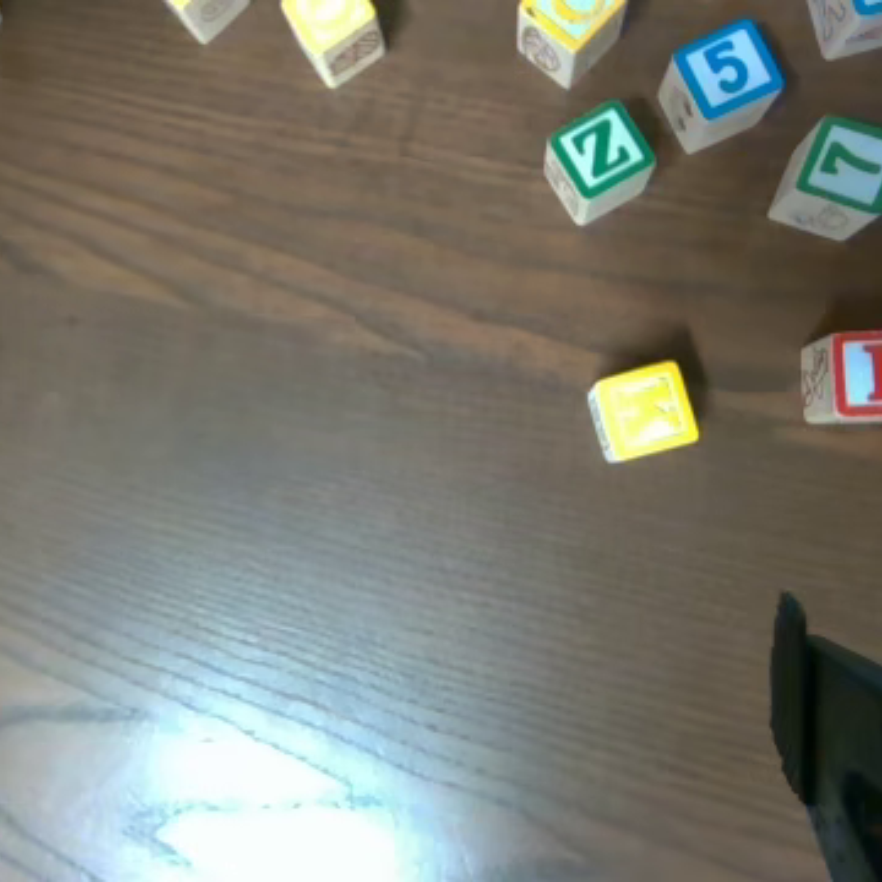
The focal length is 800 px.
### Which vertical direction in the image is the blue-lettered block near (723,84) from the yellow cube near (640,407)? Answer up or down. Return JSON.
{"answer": "up"}

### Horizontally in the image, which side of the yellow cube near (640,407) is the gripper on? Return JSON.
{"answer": "left"}

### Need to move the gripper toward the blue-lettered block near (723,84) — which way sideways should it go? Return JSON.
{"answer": "right"}

